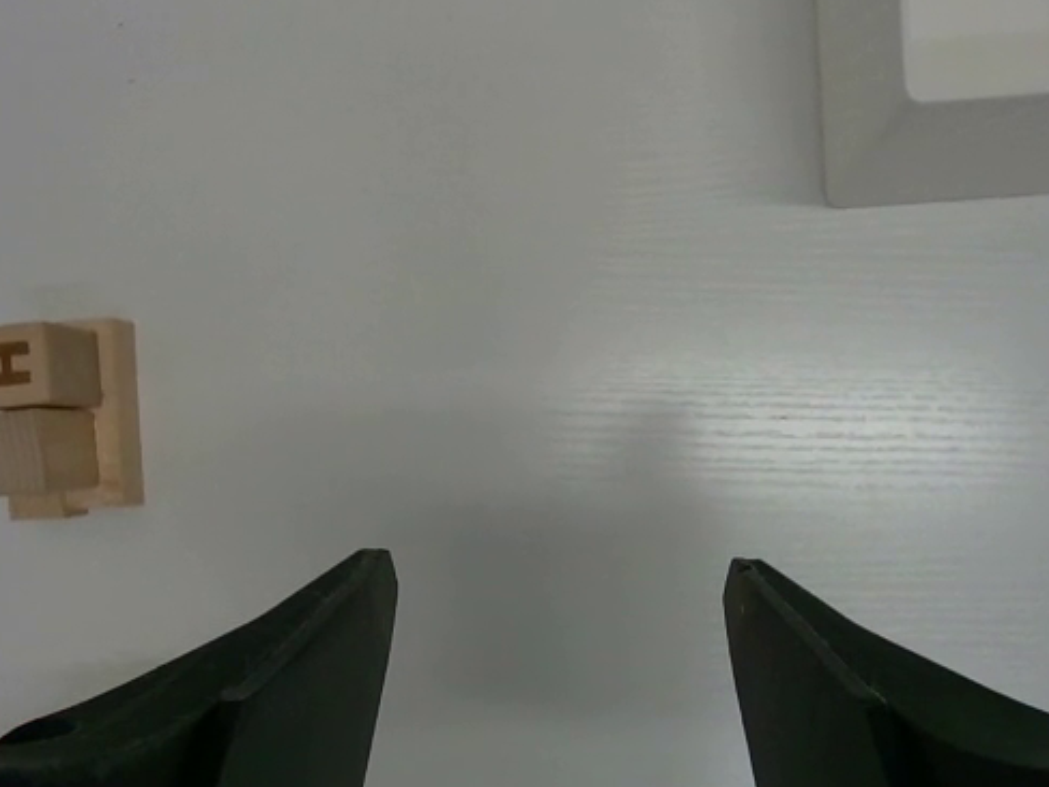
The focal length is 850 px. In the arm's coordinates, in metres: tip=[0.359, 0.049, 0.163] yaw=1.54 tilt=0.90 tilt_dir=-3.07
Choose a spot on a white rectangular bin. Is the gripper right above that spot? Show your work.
White rectangular bin: pixel (1004, 61)
Going straight down, the gripper lands at: (613, 526)
Error right in the picture ~ 0.146 m
Error up in the picture ~ 0.171 m
Picture right, in the arm's axes = (cos(yaw), sin(yaw)) = (cos(1.54), sin(1.54)) = (0.031, 1.000)
Picture up, in the arm's axes = (-sin(yaw), cos(yaw)) = (-1.000, 0.031)
Move = error right * picture right + error up * picture up = 0.146 * (0.031, 1.000) + 0.171 * (-1.000, 0.031) = (-0.166, 0.151) m
New position = tip + move = (0.359, 0.049) + (-0.166, 0.151) = (0.193, 0.200) m
Length of the move = sqrt((-0.166)**2 + 0.151**2) = 0.224 m
Lined up (within 0.02 m)? 0.224 >= 0.02, so no
